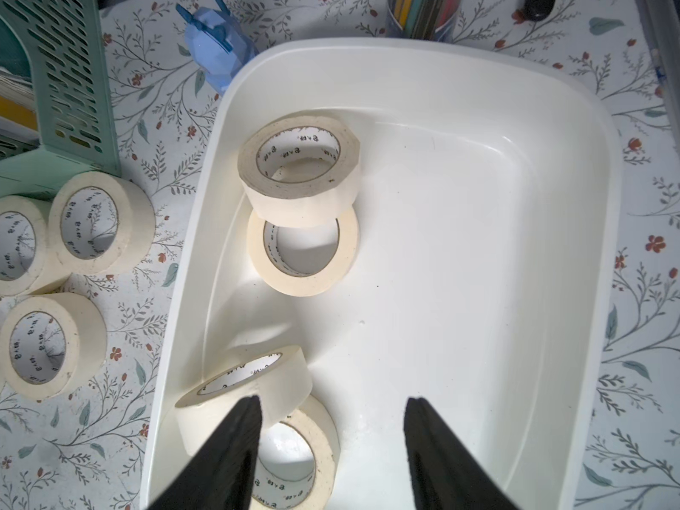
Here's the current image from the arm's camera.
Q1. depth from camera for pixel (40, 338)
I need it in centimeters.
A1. I'd estimate 36.2 centimeters.

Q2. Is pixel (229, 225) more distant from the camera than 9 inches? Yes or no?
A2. Yes.

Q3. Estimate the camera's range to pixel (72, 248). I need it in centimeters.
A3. The depth is 34.9 centimeters.

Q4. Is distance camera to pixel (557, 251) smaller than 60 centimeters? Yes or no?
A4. Yes.

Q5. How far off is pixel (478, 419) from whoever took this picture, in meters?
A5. It's 0.299 meters away.

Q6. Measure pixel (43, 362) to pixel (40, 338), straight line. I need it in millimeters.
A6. Close to 29 millimeters.

